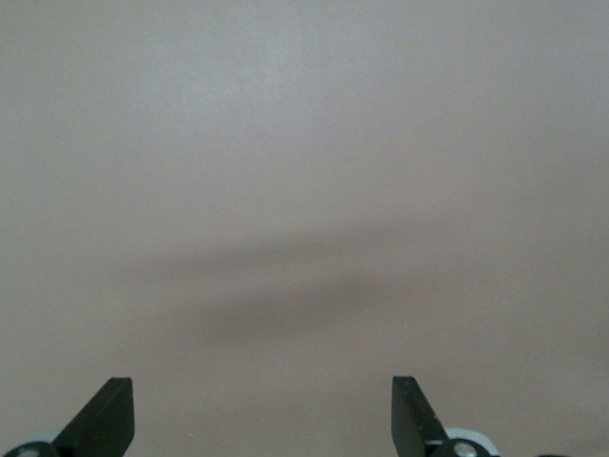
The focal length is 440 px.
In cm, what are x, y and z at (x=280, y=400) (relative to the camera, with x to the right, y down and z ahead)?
(-3.4, 24.4, 62.8)

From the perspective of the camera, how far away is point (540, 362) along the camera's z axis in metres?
0.65

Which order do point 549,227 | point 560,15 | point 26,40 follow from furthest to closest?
point 549,227 > point 560,15 > point 26,40

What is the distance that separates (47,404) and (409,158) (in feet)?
1.97

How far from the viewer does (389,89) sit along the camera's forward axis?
0.55m

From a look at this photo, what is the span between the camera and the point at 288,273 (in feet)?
1.94

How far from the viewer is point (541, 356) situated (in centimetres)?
64.5

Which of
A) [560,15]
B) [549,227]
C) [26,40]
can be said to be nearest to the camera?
[26,40]

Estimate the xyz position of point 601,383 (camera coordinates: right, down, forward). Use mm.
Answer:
(438, 229, 661)

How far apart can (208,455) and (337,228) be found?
1.246 ft

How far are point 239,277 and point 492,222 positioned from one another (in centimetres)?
34.8

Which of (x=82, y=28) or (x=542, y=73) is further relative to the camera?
(x=542, y=73)

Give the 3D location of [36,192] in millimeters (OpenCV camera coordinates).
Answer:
(-341, -46, 545)

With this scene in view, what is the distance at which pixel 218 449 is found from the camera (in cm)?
63.5

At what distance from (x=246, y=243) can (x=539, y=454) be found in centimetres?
54.6

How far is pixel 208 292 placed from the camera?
1.929ft

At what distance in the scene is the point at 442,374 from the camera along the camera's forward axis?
2.096 ft

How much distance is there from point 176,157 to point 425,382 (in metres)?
0.47

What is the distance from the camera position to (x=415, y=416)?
0.12 meters

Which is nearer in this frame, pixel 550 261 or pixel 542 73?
pixel 542 73

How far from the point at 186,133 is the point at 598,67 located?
0.54 m

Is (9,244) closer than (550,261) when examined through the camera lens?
Yes

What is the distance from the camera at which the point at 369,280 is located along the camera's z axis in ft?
1.98
